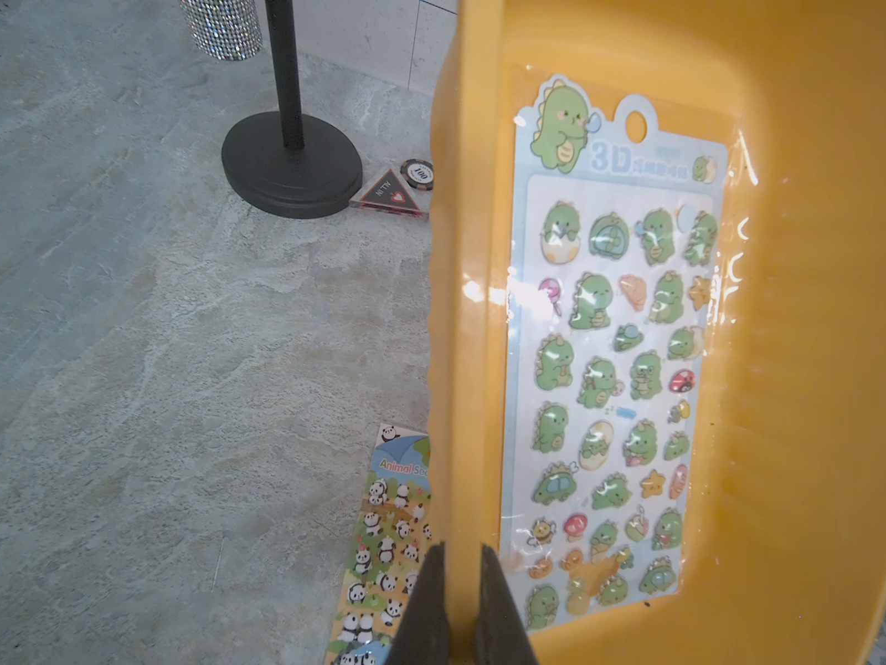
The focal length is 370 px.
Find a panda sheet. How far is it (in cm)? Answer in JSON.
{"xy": [387, 547], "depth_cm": 20.9}
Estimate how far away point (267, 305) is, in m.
0.259
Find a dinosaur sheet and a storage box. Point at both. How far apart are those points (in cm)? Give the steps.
Dinosaur sheet: at (611, 356), depth ≈ 15.3 cm
Storage box: at (812, 288), depth ≈ 15.1 cm
Offset in the image plane ≈ 8.5 cm
Depth offset = 15.3 − 15.1 = 0.2 cm
Distance = √(offset in the image plane² + depth offset²) = √(8.5² + 0.2²) = 8.5 cm
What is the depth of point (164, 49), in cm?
34.9
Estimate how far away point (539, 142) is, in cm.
12.4
